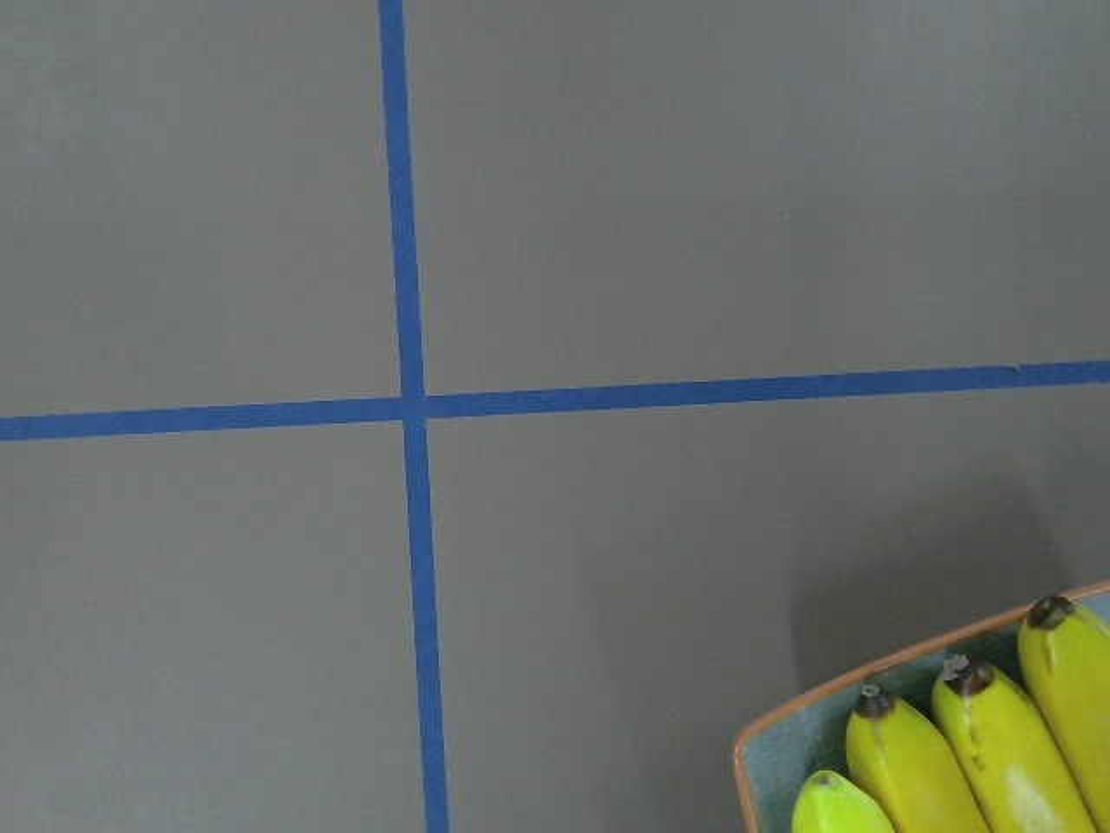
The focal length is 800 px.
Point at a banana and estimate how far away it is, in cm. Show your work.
Location: (989, 719)
Endpoints: (966, 774), (1048, 731)
Apparent span = √((1048 − 966)² + (774 − 731)²) = 93 px
Actual span ≈ 3.3 cm
Distance from the camera = focal length × actual span ÷ apparent span = 800 × 3.3 ÷ 93 = 28.4 cm
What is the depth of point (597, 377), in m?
0.353
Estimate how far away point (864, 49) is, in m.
0.354
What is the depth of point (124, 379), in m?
0.344
